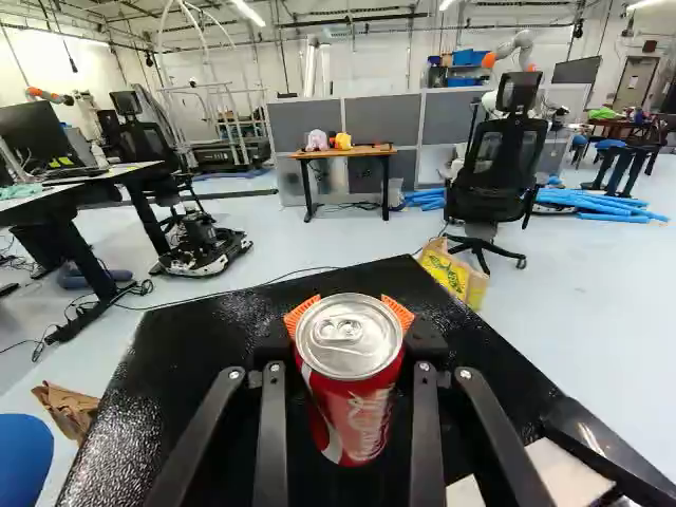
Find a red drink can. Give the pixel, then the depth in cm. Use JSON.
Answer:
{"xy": [359, 417], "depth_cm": 13.0}

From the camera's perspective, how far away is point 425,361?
0.426 feet

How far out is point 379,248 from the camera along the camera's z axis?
2171 mm

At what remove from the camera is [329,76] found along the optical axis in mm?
2968

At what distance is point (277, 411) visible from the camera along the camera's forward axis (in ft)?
0.347

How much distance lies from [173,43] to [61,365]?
25.383ft

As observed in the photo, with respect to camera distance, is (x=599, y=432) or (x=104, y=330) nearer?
(x=599, y=432)

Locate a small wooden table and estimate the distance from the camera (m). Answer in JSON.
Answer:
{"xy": [343, 153], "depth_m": 2.308}

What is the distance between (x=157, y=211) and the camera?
11.388 feet

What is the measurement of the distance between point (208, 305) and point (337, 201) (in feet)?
9.216

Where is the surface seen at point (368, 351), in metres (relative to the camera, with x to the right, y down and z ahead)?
(0.009, 0.040, 0.118)

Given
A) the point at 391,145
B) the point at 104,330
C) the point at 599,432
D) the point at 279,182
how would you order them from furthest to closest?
1. the point at 279,182
2. the point at 391,145
3. the point at 104,330
4. the point at 599,432

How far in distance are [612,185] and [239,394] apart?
13.164ft

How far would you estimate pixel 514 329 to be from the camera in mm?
1383

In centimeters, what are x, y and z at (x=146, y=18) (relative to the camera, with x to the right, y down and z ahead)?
(-460.6, -561.1, 547.3)

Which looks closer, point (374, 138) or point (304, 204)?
point (374, 138)

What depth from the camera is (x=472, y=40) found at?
578.0 centimetres

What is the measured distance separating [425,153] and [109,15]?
304.19 inches

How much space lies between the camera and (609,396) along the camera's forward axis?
1028 mm
